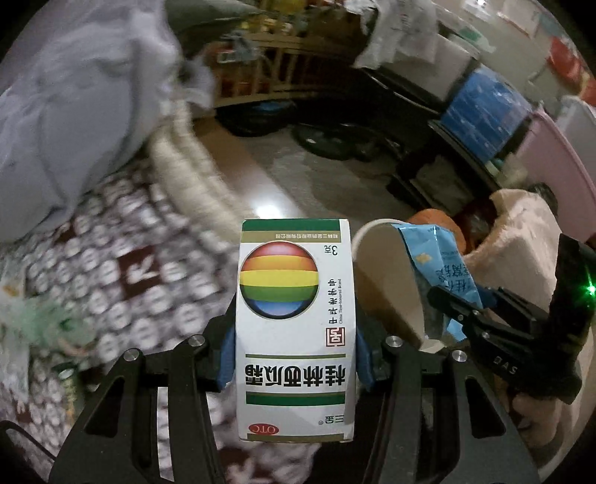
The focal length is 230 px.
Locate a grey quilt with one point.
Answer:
(75, 112)

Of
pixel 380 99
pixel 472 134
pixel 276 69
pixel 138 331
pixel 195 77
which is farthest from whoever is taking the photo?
pixel 380 99

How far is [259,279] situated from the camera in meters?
0.096

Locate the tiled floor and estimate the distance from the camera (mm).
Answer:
(298, 175), 981 mm

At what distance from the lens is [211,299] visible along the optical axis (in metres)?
0.197

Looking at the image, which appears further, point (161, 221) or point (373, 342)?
point (161, 221)

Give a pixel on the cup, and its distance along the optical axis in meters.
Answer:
(387, 283), 0.558 meters

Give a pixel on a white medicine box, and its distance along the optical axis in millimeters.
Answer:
[294, 328], 90 millimeters

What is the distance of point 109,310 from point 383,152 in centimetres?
147.9

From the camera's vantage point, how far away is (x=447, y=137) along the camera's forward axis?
707 mm

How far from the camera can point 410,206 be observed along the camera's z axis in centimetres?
103.3

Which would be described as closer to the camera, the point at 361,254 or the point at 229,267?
the point at 229,267

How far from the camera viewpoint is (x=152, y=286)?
7.60 inches

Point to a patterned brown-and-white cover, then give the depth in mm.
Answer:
[112,268], 193 mm

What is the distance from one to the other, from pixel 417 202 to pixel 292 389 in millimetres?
1095

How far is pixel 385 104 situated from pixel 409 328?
1313mm

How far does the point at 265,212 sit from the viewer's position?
0.262m

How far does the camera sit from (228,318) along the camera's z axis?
3.64 inches

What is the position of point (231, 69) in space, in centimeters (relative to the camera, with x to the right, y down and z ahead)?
(-25.4, -69.8, 70.4)

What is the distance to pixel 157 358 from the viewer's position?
2.69 inches

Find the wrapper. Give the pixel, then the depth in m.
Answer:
(440, 261), 0.160 m

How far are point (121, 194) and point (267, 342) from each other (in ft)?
0.852

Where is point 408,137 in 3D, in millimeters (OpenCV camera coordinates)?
(682, -636, 1153)
